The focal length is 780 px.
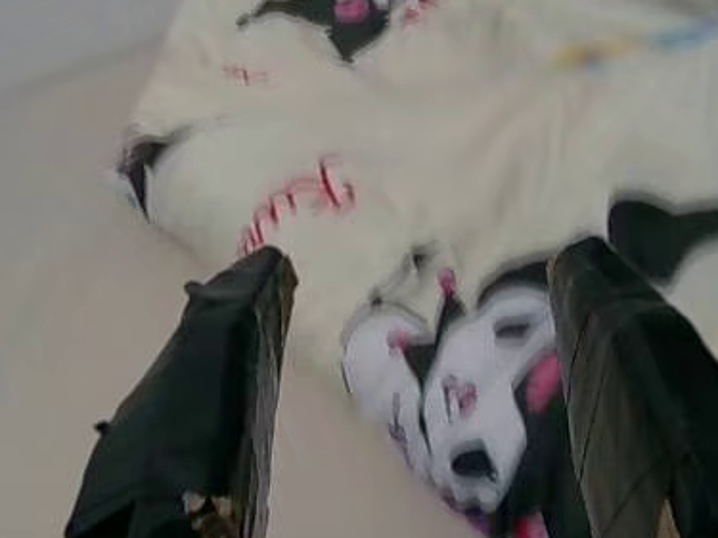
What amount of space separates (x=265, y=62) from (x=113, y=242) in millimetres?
228

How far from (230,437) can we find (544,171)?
15.17 inches

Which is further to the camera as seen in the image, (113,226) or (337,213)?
(113,226)

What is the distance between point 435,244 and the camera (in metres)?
0.429

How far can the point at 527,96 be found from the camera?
481 millimetres

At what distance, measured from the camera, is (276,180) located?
0.509m

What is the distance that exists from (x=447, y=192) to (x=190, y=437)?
0.393 meters

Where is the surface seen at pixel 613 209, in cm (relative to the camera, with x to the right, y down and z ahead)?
(12.4, -2.9, 38.2)

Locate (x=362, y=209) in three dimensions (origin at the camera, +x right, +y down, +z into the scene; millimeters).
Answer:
(2, -36, 471)

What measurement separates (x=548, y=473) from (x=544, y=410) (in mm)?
25

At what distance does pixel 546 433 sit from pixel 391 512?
13.2cm

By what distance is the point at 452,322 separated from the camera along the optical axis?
391 mm

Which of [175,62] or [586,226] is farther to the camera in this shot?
[175,62]

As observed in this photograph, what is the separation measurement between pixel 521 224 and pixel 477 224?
0.083 ft

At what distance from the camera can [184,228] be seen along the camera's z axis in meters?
0.583

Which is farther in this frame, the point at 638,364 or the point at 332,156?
the point at 332,156

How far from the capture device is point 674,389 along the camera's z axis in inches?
2.89

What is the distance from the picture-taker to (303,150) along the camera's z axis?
51.8cm

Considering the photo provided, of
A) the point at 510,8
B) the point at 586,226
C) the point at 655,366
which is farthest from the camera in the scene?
the point at 510,8

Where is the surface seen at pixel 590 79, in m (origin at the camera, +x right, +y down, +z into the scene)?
(0.141, -0.116, 0.469)

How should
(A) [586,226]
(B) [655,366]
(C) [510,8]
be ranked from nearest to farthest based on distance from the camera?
(B) [655,366]
(A) [586,226]
(C) [510,8]

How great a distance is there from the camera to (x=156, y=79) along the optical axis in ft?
2.606

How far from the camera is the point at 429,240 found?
0.433 metres
